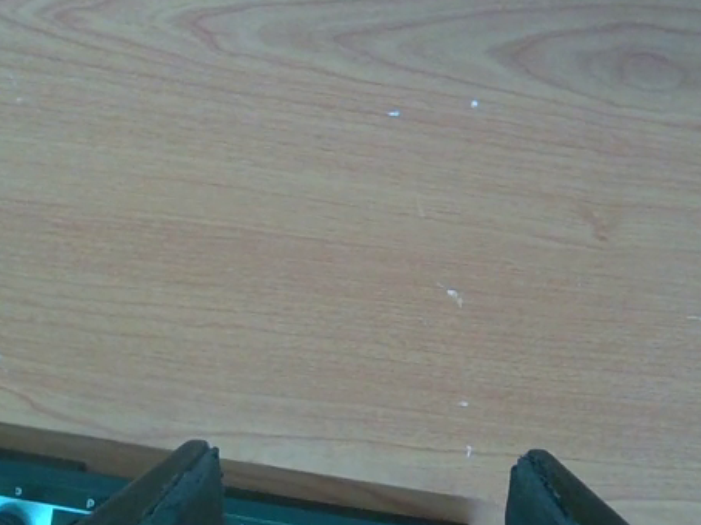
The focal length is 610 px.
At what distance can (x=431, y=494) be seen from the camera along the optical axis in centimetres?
25.5

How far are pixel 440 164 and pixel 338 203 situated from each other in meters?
0.048

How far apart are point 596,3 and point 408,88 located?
0.303 ft

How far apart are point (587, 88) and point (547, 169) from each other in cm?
4.0

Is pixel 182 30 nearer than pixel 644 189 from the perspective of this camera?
No

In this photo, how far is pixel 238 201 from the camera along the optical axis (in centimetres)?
27.2

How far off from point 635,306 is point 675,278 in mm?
21

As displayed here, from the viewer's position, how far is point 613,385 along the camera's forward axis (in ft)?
0.829

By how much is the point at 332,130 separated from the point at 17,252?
0.154 meters

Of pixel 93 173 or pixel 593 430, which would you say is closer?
pixel 593 430

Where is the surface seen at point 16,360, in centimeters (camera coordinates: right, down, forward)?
(-15.1, 4.4, 27.4)

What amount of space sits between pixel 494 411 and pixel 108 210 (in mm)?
193

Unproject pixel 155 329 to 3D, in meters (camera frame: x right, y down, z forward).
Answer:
(-0.087, 0.030, 0.270)

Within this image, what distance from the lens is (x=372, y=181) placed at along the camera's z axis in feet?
0.879

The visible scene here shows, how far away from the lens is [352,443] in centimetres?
25.9

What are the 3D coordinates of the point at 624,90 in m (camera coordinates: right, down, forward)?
(0.121, -0.076, 0.263)

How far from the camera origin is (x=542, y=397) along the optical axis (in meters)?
0.254

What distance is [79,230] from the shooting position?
0.276m

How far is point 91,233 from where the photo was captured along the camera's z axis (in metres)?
0.276

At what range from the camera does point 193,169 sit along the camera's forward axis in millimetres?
275
